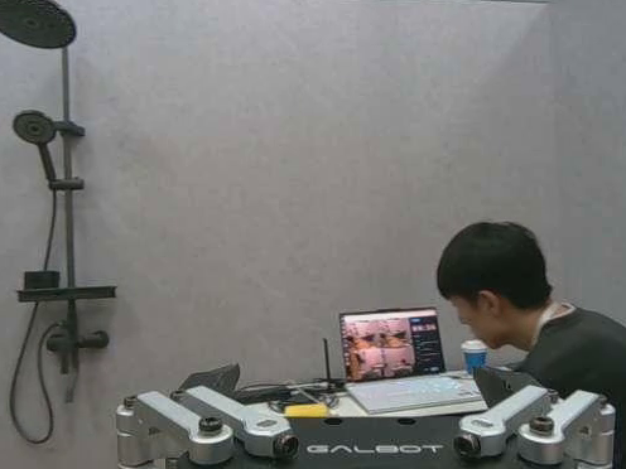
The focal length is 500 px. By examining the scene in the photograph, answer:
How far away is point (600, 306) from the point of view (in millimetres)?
1671

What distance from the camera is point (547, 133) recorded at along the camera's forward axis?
1953mm

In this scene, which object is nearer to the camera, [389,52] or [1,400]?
[1,400]

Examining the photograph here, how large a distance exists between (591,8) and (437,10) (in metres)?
0.539

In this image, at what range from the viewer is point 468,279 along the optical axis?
0.992m

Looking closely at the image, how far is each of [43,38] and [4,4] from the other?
0.128m

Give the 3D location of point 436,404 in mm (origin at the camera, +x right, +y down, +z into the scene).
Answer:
(349, 480, 1359)

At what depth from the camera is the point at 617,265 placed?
161.4 cm

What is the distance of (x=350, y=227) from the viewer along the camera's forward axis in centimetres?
183.6

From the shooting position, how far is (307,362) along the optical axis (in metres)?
1.777

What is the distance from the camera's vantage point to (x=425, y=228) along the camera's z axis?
73.50 inches

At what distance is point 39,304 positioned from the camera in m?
1.690

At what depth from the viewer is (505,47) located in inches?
77.21

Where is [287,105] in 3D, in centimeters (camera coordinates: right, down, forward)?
(-9.1, -47.4, 184.8)

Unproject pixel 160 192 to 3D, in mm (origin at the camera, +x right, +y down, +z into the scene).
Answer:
(-532, -148, 1774)

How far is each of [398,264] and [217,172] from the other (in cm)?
74.1

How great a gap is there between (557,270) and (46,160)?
6.171 feet

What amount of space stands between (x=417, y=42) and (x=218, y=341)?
4.430ft

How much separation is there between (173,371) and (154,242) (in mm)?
456

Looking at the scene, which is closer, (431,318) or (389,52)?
(431,318)
